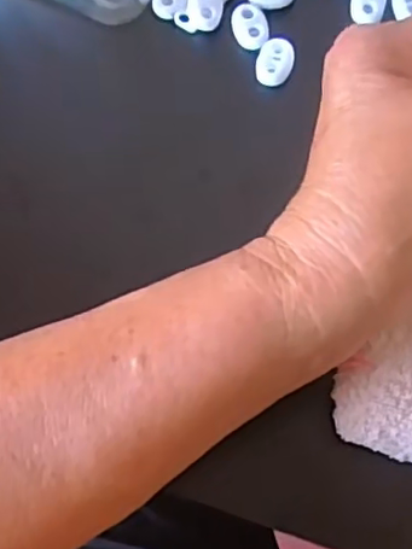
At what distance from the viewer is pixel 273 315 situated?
0.219m

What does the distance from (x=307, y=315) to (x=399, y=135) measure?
0.196 feet

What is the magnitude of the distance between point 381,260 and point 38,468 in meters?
0.120

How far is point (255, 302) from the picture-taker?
0.219 m

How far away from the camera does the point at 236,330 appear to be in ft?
0.714

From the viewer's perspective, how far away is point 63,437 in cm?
22.1

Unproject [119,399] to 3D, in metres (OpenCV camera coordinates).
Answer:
(-0.026, 0.038, 0.221)

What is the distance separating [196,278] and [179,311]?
14 millimetres

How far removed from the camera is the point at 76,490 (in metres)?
0.223

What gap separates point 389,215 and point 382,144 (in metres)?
0.021

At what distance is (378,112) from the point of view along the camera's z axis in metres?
0.218

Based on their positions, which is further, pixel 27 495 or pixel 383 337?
pixel 383 337

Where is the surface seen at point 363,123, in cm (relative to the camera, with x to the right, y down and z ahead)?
(4.8, -4.6, 22.1)

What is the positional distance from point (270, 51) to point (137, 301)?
0.151 meters

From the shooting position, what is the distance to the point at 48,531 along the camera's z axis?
228 mm

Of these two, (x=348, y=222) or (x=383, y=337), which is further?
(x=383, y=337)

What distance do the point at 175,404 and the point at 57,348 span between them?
0.135 feet

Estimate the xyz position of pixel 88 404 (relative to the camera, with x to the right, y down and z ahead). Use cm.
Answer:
(-3.5, 4.0, 22.1)

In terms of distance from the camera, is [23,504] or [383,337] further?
[383,337]

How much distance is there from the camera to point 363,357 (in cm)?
26.3

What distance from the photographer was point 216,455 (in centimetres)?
28.0
